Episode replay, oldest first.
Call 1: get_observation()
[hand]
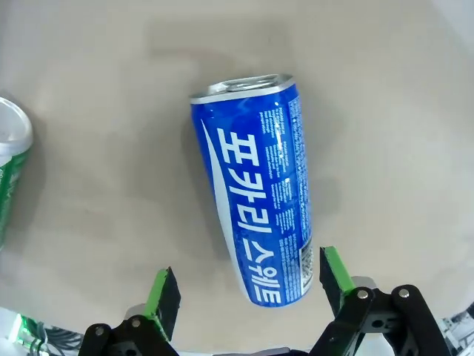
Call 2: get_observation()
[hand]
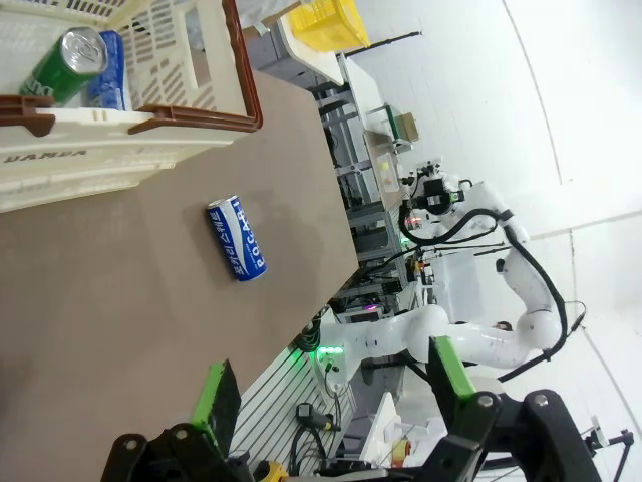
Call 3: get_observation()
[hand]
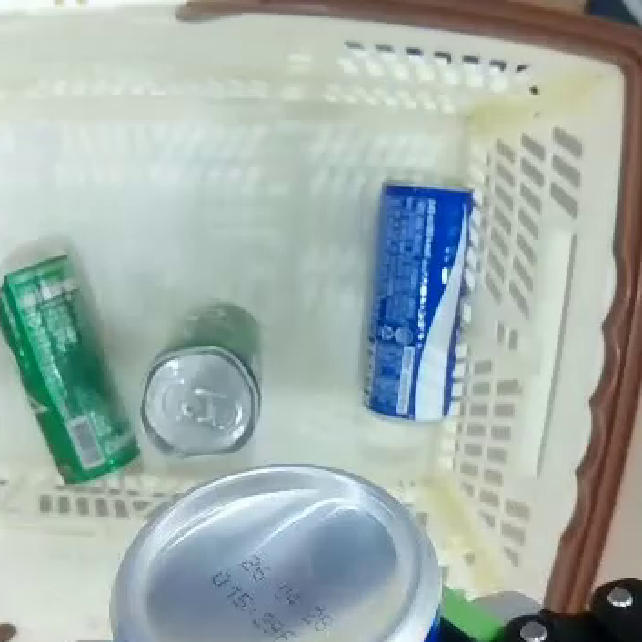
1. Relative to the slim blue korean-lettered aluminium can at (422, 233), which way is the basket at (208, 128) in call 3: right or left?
Left.
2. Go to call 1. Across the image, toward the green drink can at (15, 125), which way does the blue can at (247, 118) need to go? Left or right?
Left.
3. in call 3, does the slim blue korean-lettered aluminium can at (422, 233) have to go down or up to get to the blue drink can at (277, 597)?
Down.
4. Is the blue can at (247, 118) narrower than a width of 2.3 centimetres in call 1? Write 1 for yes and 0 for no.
0
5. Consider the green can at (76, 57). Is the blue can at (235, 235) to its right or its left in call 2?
Right.
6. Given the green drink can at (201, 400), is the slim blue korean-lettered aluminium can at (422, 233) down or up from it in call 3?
Up.
